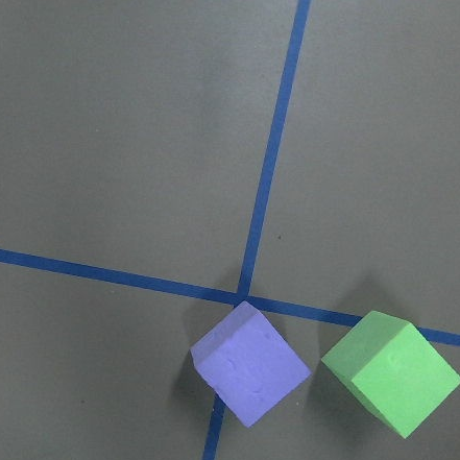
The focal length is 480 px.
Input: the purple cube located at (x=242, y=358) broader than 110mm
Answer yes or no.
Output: no
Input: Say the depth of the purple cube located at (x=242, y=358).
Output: 336mm
